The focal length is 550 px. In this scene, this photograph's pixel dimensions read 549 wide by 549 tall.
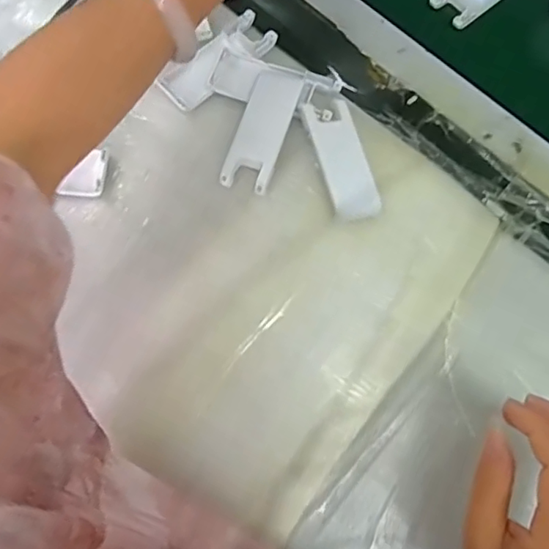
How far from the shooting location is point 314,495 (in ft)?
1.258

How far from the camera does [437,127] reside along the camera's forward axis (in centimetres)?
45.0

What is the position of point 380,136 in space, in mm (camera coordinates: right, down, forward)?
(87, -112, 434)

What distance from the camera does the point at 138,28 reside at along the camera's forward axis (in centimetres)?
31.1

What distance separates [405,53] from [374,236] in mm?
183

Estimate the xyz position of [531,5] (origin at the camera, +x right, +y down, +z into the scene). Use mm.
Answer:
(290, -303, 576)

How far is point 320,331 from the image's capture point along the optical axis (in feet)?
1.330

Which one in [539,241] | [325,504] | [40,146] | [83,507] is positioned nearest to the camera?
[83,507]

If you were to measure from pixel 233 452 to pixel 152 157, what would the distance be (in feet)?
0.757

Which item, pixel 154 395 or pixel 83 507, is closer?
pixel 83 507

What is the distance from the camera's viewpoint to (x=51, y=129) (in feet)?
1.001

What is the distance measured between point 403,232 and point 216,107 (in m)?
0.185

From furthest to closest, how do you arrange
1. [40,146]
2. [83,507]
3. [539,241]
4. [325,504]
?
1. [539,241]
2. [325,504]
3. [40,146]
4. [83,507]

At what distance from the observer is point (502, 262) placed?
1.366 feet

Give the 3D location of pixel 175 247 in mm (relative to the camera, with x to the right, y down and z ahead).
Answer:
(-75, -22, 424)

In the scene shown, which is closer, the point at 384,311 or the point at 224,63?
the point at 384,311

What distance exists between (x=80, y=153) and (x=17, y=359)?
0.482ft

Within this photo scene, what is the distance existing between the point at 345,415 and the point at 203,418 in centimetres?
9.8

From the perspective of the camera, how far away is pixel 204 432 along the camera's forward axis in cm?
38.6

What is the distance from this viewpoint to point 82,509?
22.5 centimetres

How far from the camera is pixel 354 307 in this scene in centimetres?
40.6

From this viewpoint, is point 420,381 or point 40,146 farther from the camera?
point 420,381

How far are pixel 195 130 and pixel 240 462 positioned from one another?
0.829ft
